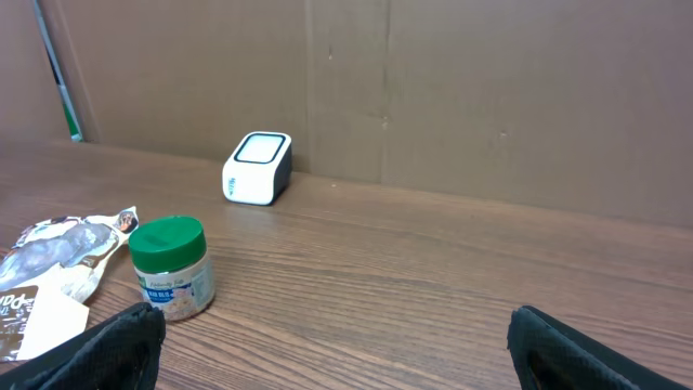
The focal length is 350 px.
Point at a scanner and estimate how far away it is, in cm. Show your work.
Pixel: (258, 168)
Edge pixels: (222, 168), (291, 168)
Size in pixels = 291 − 222 = 69 px
True size ≈ 11.7 cm
Distance = focal length × true size / size in pixels = 350 × 11.7 / 69 = 59.3 cm
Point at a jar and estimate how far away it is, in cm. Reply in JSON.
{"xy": [170, 268], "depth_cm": 31.2}
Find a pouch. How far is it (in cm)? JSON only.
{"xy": [54, 265], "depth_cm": 36.6}
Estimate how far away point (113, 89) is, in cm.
84.9
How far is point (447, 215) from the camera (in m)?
0.544
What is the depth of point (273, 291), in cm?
38.2
